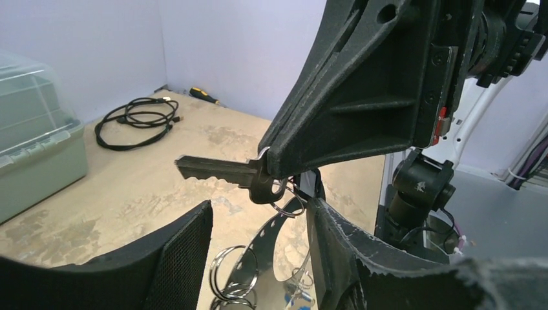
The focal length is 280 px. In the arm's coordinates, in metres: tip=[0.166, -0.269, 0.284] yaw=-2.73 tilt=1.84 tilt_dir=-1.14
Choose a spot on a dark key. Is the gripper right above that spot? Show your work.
Dark key: at (248, 174)
Where the gripper would land: below the image
Offset right in the image ≈ -0.008 m
Offset up in the image ≈ -0.025 m (measured in the arm's xy plane; from this camera angle, the point appears above the landing spot)
Image right, in the arm's axes = (cos(yaw), sin(yaw)) = (cos(-2.73), sin(-2.73)) = (-0.916, -0.400)
Image up, in the arm's axes = (-sin(yaw), cos(yaw)) = (0.400, -0.916)
Move = offset right × image right + offset up × image up = -0.008 × (-0.916, -0.400) + (-0.025) × (0.400, -0.916) = (-0.003, 0.026) m
Goal = tip + move = (0.166, -0.269) + (-0.003, 0.026) = (0.163, -0.243) m
Length of the move = √((-0.003)² + 0.026²) = 0.026 m
Lined up (within 0.02 m)? 0.026 ≥ 0.02, so no
